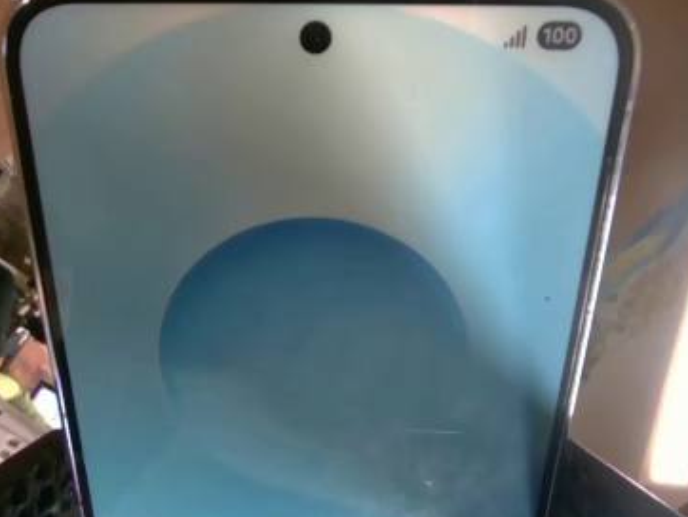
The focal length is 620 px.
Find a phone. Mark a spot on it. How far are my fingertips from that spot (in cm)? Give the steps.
Where the fingertips would meet: at (308, 463), depth ≈ 9.5 cm
Phone: at (320, 156), depth ≈ 7.4 cm
Ahead = object depth - fingertip depth = 7.4 - 9.5 = -2.1 cm
Right of the fingertips ≈ 0.2 cm
Down from the fingertips ≈ -4.4 cm
Distance = √(ahead² + right² + down²) = √((-2.1)² + 0.2² + (-4.4)²) = 4.9 cm
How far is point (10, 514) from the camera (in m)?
0.073
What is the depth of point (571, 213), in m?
0.076
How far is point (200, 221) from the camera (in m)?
0.078
